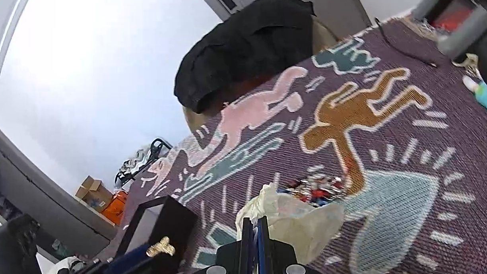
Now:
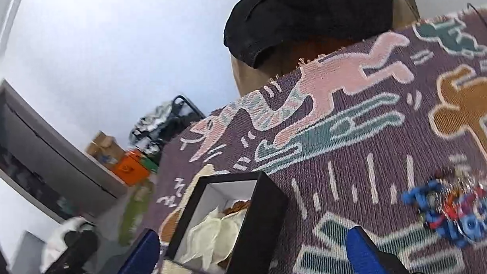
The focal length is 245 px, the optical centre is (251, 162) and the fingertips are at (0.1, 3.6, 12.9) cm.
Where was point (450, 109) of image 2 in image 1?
[320, 127]
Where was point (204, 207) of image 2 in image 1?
[142, 226]
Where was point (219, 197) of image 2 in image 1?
[154, 217]
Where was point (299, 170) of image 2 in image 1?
[206, 193]
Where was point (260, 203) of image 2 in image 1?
[167, 217]
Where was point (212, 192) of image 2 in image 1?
[149, 214]
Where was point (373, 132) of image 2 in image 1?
[258, 158]
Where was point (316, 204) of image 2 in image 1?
[211, 217]
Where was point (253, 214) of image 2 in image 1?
[161, 224]
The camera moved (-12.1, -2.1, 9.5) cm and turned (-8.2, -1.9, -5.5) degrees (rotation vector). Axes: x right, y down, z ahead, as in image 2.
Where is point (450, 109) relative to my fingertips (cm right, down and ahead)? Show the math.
Match in image 1: (320, 127)
Lens distortion: too large to triangulate
Depth by eye ≈ 21.0 cm
Right of the camera ≈ 23.0 cm
Down from the camera ≈ -6.1 cm
From the fingertips = (right, down, depth) − fingertips = (23.0, -6.1, 21.0) − (0.1, 3.6, 12.9) = (22.9, -9.7, 8.1) cm
Between the fingers? no
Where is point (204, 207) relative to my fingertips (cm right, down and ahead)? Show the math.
Match in image 1: (142, 226)
Lens distortion: too large to triangulate
Depth by eye ≈ 31.0 cm
Right of the camera ≈ -6.1 cm
Down from the camera ≈ 5.9 cm
From the fingertips = (right, down, depth) − fingertips = (-6.1, 5.9, 31.0) − (0.1, 3.6, 12.9) = (-6.2, 2.3, 18.1) cm
Between the fingers? no
